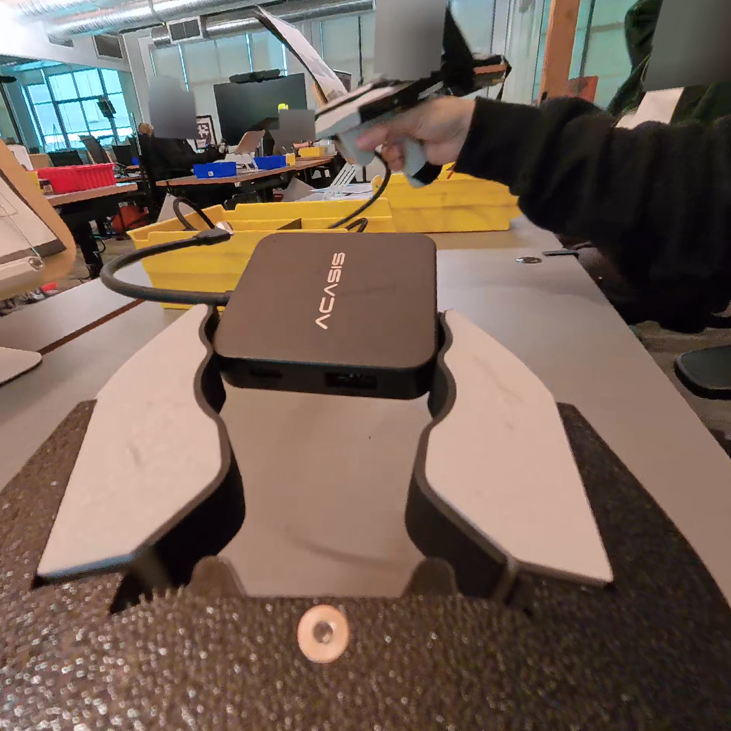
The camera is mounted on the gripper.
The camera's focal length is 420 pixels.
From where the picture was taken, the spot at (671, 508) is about 0.24 metres away.
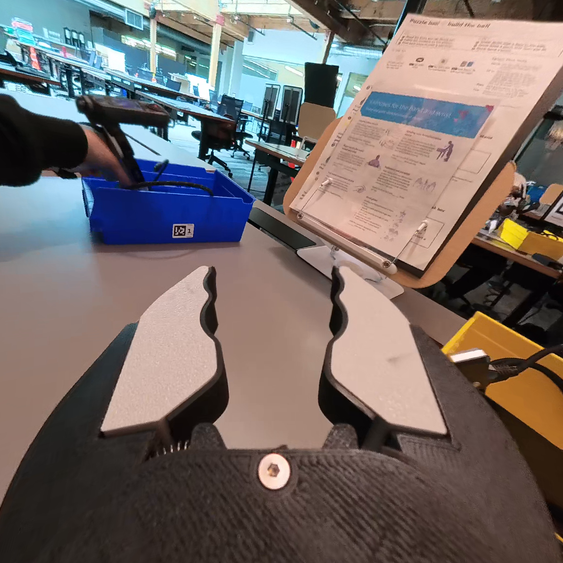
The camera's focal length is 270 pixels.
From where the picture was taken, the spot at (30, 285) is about 0.33 metres away.
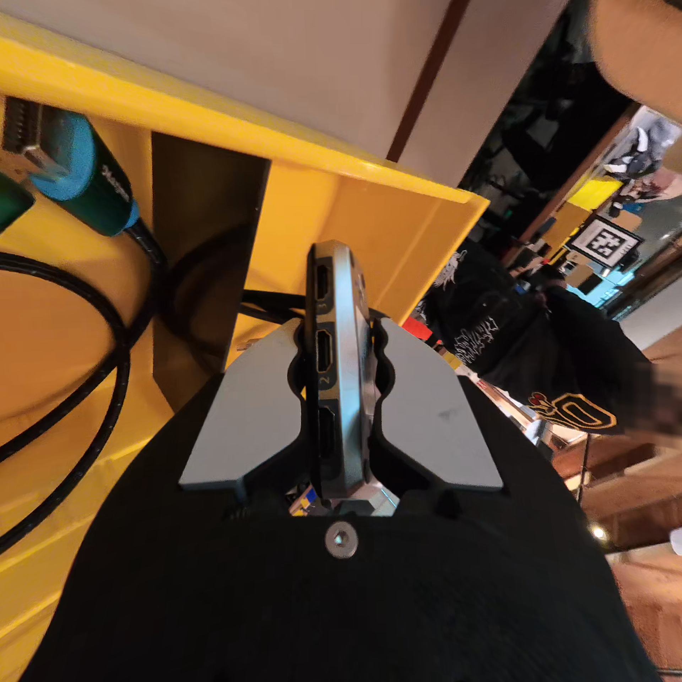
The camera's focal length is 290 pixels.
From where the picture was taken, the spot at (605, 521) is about 3.61 metres away.
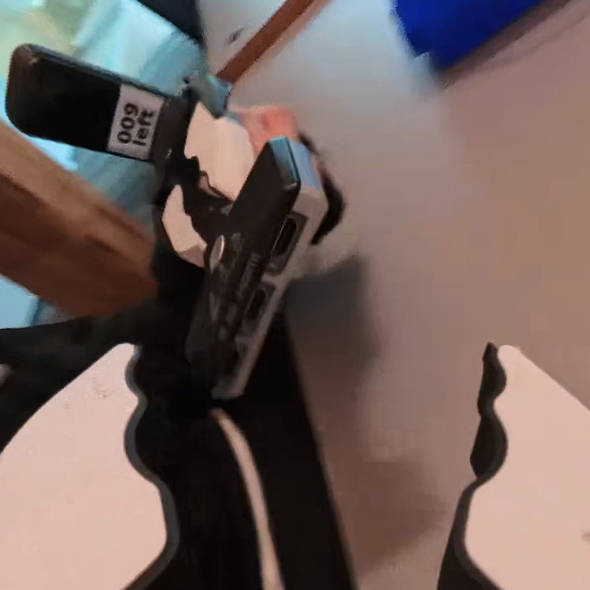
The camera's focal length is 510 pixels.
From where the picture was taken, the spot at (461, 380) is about 0.29 metres away.
